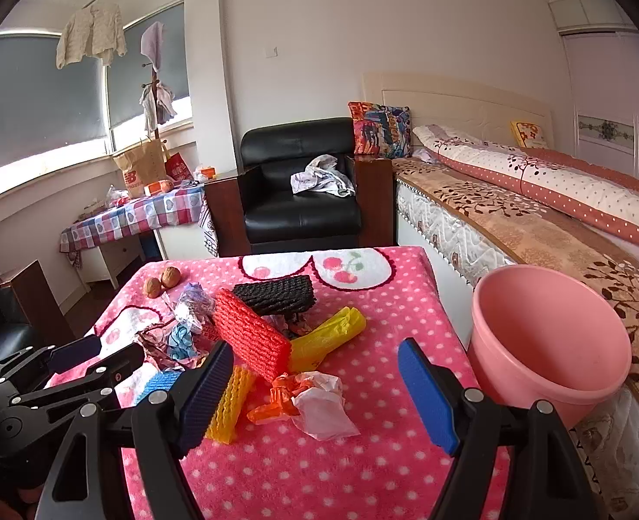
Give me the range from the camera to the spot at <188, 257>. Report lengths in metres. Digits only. 1.40
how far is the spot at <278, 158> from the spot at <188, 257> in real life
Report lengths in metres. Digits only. 0.82
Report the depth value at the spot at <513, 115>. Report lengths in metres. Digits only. 1.47
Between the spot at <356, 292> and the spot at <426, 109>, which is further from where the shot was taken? spot at <426, 109>
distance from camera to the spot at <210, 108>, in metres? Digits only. 1.53
